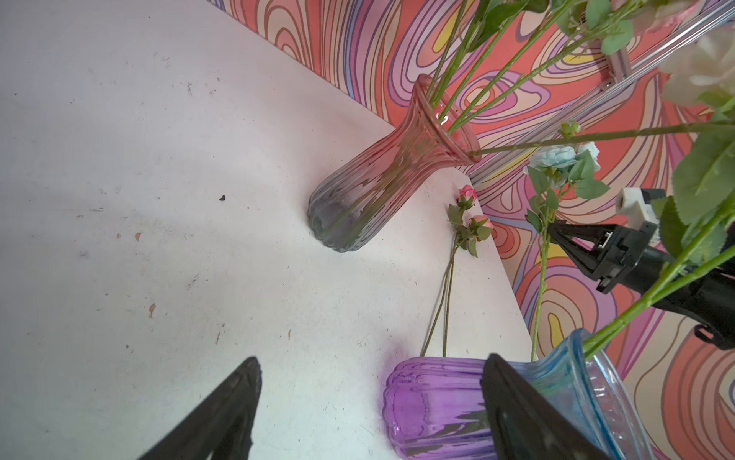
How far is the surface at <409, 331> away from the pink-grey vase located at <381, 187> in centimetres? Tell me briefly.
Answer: Straight line: 22 centimeters.
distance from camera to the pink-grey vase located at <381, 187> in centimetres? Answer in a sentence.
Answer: Its depth is about 29 centimeters.
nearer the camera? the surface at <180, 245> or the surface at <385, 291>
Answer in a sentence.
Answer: The surface at <180, 245> sits closer.
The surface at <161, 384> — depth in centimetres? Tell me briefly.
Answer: Depth: 20 centimeters.
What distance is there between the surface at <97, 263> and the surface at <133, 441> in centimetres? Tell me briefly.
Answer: Around 13 centimeters, point to point.
